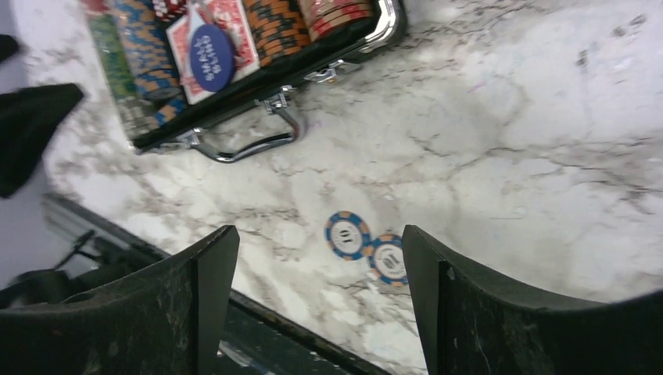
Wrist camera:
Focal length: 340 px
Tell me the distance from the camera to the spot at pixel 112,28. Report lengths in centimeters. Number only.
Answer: 30.2
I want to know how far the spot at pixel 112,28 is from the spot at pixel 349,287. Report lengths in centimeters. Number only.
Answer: 31.0
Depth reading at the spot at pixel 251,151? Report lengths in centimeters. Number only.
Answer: 29.0
